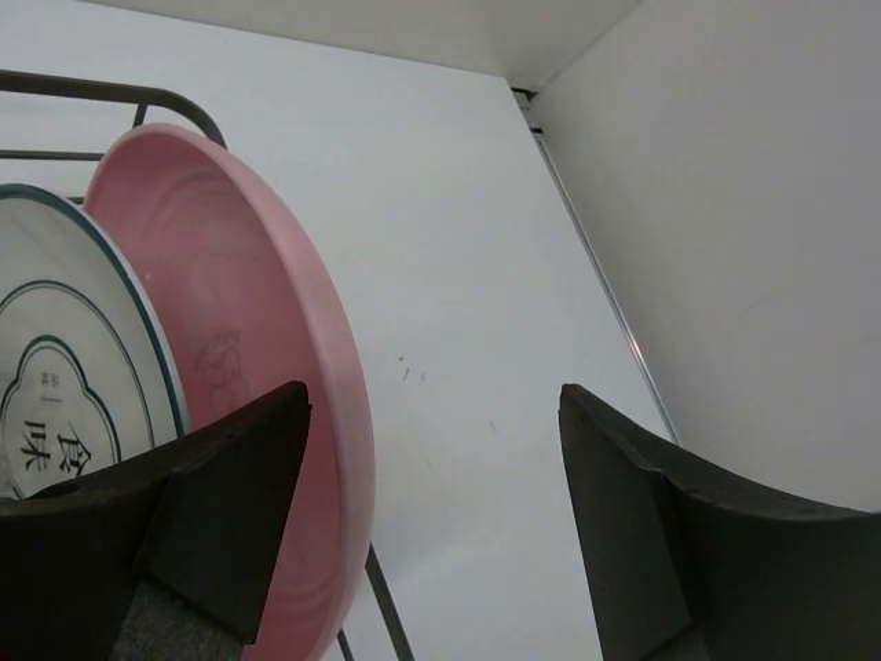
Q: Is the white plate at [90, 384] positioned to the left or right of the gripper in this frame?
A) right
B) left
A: B) left
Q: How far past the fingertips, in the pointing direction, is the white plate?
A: 1.2 centimetres
